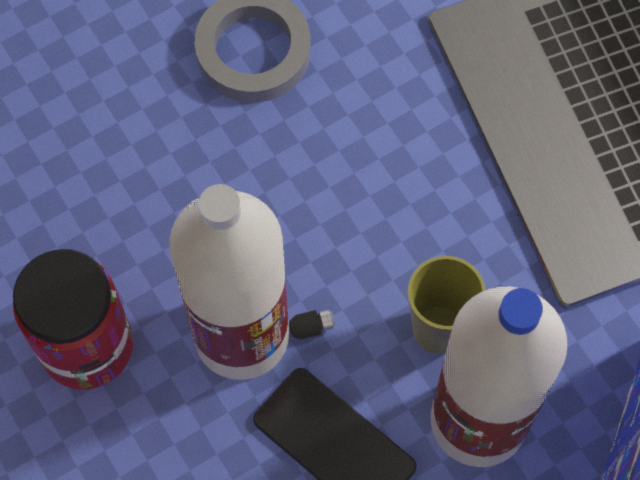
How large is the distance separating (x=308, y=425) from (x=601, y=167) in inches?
14.78

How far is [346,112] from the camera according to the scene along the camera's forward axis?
57.40 inches

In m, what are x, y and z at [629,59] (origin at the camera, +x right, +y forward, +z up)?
(0.304, 1.465, 0.177)

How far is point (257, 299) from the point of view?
3.849 ft

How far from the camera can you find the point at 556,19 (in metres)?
1.48

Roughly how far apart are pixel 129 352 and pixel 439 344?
28.0 cm

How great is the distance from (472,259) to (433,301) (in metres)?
0.06

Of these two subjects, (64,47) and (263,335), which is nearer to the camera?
(263,335)

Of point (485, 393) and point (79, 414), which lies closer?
point (485, 393)

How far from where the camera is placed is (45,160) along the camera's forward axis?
4.725 ft

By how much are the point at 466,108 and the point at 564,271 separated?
19.4 cm

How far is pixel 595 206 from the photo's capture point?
1408 millimetres

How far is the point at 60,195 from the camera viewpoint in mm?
1427

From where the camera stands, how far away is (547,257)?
138.9 centimetres

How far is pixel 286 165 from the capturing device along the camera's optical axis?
143.7cm

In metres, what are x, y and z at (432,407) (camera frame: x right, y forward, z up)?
(0.100, 1.328, -0.149)

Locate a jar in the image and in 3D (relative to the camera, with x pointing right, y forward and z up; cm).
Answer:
(73, 318), at (-20.3, 122.8, -6.5)

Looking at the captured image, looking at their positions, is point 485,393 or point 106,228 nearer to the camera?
point 485,393
